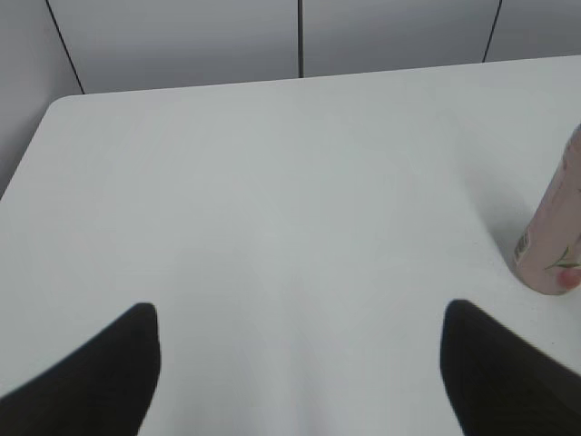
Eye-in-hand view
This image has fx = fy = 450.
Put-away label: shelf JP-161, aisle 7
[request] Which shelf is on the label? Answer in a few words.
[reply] Shelf JP-161
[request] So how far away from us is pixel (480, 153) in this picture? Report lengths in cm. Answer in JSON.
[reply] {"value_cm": 52.2}
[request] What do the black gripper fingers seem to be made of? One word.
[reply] Rubber
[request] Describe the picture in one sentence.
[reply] Two black gripper fingers point over a mostly empty white surface, with a pinkish-brown container partly visible at the right edge.
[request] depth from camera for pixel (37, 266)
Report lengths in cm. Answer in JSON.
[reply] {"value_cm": 42.8}
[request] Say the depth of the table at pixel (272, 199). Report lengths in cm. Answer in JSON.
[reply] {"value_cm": 48.1}
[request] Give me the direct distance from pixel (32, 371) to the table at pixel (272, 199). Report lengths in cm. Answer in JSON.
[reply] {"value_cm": 26.2}
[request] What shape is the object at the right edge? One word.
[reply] Cylindrical
